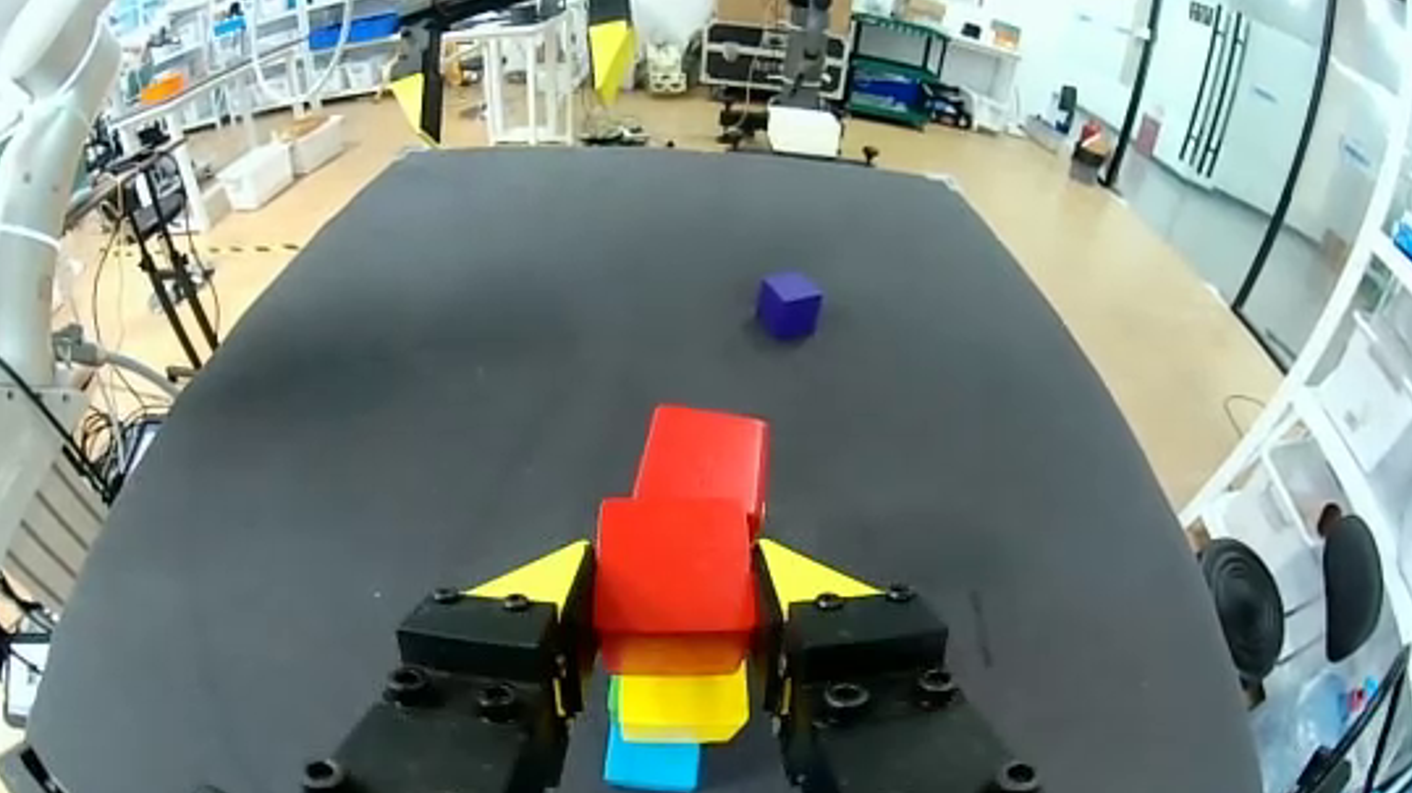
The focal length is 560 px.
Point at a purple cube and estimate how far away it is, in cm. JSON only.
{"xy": [789, 299], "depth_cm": 34.2}
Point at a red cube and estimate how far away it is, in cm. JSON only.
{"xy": [671, 561], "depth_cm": 9.9}
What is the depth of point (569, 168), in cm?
55.1
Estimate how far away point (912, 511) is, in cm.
25.7
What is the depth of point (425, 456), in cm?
26.2
